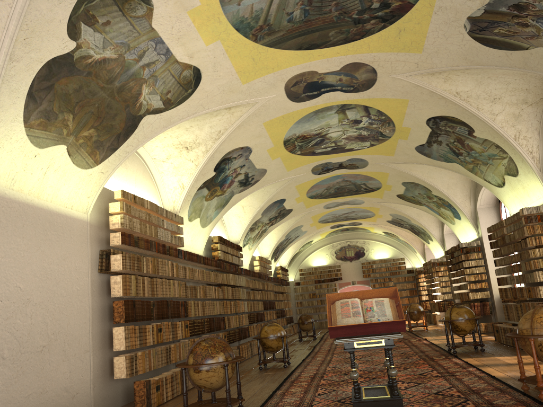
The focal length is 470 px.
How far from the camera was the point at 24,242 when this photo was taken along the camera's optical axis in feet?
26.3

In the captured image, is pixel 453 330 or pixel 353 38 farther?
pixel 453 330

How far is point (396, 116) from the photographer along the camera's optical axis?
1457 cm

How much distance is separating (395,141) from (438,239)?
1358 cm

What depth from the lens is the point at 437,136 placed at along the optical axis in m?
15.3

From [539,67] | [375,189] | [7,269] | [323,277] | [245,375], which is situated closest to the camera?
[7,269]

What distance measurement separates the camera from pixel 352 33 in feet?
33.5

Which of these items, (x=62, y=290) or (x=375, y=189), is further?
(x=375, y=189)

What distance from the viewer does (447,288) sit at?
27516 mm

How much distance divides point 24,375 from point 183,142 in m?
7.58

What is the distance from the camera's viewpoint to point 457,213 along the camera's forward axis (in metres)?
21.5

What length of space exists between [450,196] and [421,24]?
12265mm

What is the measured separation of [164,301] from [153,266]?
103 centimetres

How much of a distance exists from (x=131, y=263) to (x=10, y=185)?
134 inches

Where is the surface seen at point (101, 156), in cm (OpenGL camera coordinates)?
(-358, 120, -991)

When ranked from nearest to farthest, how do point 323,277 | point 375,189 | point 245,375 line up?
point 245,375, point 375,189, point 323,277

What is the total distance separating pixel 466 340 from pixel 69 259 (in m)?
14.3

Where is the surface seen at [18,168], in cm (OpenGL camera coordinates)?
(-426, 75, -793)

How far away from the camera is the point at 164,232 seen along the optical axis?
12.8 meters

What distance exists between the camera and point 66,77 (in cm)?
790

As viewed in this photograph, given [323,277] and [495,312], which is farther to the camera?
[323,277]

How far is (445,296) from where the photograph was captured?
27459mm

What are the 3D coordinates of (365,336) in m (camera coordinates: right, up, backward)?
(1.54, -2.03, -7.75)
